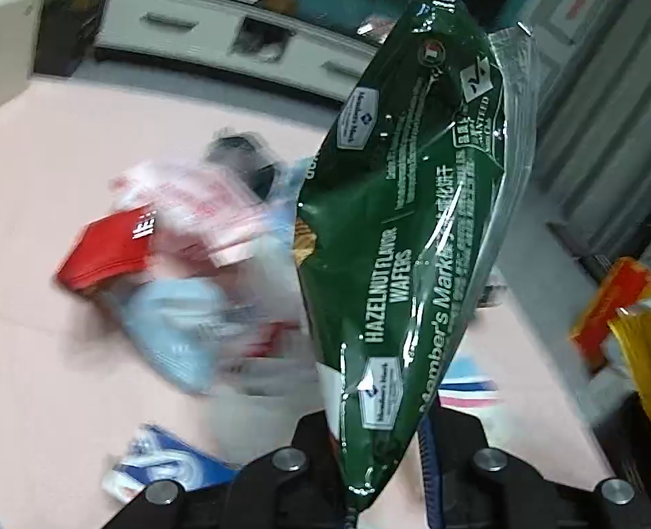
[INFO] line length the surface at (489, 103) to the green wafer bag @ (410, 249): 41 millimeters
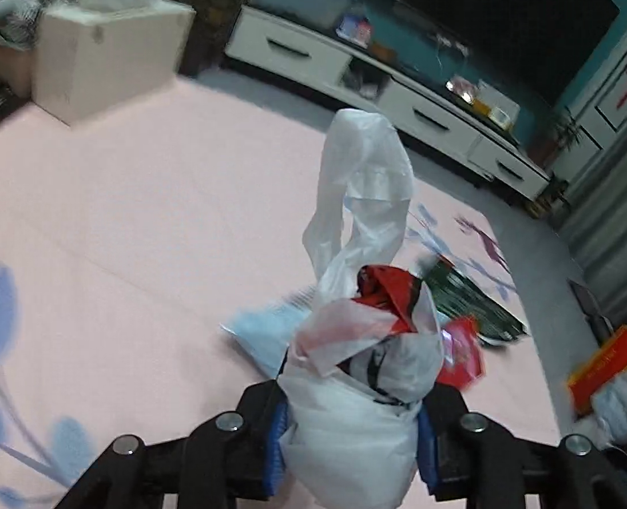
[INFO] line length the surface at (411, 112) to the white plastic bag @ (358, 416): 1847 millimeters
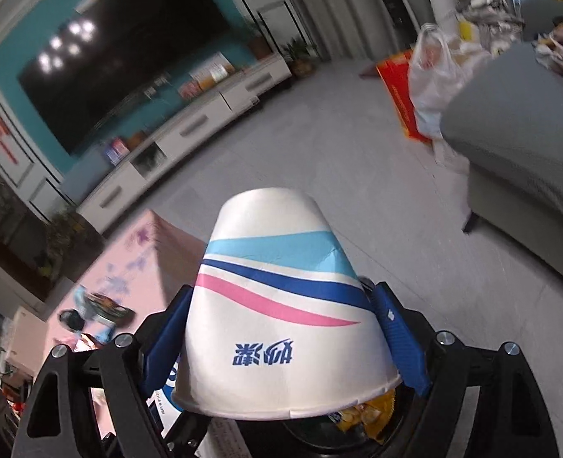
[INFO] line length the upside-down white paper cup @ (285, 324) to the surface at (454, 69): 716 millimeters
